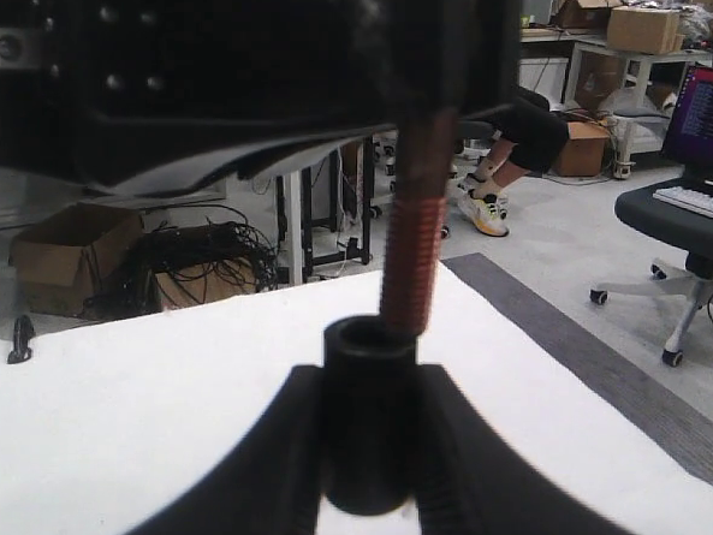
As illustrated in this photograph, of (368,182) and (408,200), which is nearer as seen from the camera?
(408,200)

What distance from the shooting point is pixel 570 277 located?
89.50 inches

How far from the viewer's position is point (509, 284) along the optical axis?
2.564 ft

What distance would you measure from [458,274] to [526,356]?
18.9 centimetres

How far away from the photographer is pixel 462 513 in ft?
0.239

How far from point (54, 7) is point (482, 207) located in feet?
8.564

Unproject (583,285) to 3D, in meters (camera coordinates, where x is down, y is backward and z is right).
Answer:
(0.067, -2.208, 0.853)

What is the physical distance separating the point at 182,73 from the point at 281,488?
74 mm

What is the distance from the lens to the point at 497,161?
2711mm

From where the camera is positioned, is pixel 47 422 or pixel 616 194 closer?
pixel 47 422

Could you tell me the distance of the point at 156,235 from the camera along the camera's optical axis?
2.101 m

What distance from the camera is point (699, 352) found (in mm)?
1853

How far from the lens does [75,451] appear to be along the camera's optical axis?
512mm

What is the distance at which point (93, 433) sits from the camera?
1.742 ft

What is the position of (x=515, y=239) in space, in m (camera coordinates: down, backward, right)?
(-0.122, -2.566, 0.696)

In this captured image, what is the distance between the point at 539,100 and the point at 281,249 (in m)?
1.319

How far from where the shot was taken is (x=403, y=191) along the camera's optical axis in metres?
0.095

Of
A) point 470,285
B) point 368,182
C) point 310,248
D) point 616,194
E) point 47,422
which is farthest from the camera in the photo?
point 616,194

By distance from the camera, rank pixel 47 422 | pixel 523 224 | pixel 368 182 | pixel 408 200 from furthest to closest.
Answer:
pixel 523 224 > pixel 368 182 > pixel 47 422 > pixel 408 200

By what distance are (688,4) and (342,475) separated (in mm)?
3868

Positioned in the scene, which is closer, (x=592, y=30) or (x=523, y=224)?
(x=523, y=224)

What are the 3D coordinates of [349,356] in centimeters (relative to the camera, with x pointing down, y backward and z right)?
(1.6, -10.5, -0.1)

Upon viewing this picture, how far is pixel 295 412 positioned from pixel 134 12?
0.074 m
